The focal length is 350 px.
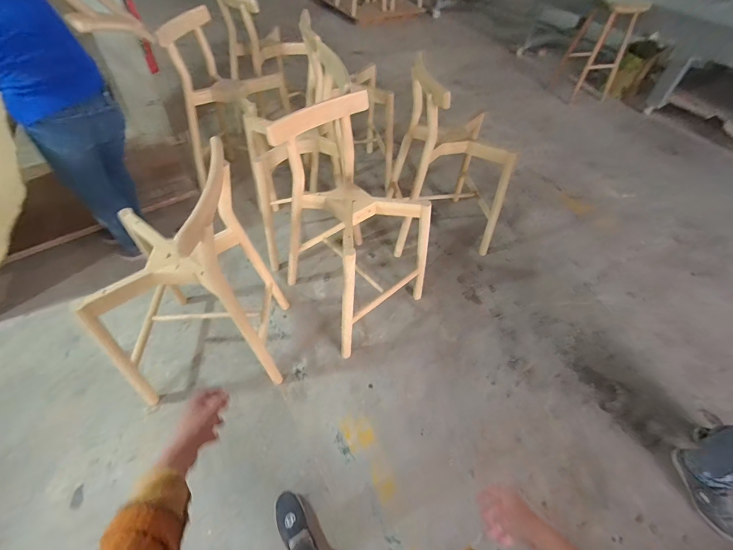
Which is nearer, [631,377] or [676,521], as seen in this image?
[676,521]

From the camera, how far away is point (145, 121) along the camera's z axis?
2.267 metres

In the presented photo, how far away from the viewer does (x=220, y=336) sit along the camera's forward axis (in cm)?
149.4

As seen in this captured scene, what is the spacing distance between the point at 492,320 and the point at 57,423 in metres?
1.801

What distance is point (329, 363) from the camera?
59.47 inches

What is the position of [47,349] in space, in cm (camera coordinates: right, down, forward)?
(-131.6, 30.9, 144.5)

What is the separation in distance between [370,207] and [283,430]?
2.869 ft

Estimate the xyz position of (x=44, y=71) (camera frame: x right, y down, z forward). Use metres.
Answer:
(-0.981, -0.619, 1.065)

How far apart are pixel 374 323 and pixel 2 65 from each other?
148.3cm

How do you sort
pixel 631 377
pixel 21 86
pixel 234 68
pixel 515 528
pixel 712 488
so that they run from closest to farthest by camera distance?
pixel 515 528, pixel 21 86, pixel 712 488, pixel 631 377, pixel 234 68

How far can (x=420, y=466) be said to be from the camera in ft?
4.135

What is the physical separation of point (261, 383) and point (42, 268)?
3.685ft

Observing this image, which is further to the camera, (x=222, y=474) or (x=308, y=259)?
(x=308, y=259)

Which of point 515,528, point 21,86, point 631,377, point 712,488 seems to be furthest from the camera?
point 631,377

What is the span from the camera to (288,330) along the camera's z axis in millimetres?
1593

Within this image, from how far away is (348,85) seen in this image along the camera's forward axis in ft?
3.982

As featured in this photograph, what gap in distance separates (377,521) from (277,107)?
209.7 centimetres

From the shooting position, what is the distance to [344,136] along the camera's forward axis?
1.259m

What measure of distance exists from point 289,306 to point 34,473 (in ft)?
3.390

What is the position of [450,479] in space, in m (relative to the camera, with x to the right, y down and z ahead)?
(0.296, 0.719, 1.231)

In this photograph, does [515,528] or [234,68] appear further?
[234,68]

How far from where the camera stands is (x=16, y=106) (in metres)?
1.061

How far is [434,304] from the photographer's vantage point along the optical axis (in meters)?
1.712
